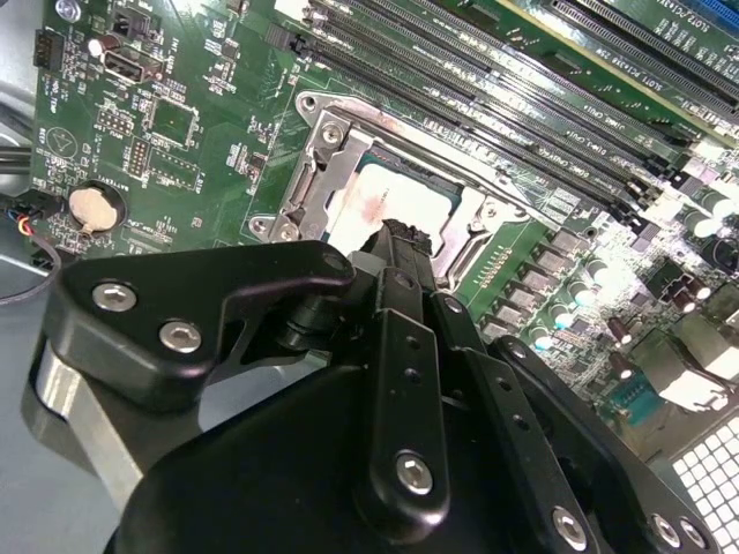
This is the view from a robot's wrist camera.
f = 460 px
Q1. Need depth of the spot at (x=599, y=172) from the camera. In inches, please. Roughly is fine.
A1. Around 7 inches.

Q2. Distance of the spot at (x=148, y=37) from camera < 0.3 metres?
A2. Yes.

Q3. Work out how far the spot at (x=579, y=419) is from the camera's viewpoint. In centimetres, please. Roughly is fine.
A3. About 10 centimetres from the camera.

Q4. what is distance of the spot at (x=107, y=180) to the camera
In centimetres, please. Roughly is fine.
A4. I'd say 19 centimetres.

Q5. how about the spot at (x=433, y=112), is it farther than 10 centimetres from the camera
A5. Yes.

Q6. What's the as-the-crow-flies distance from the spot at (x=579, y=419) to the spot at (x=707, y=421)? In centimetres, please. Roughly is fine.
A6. Looks like 15 centimetres.

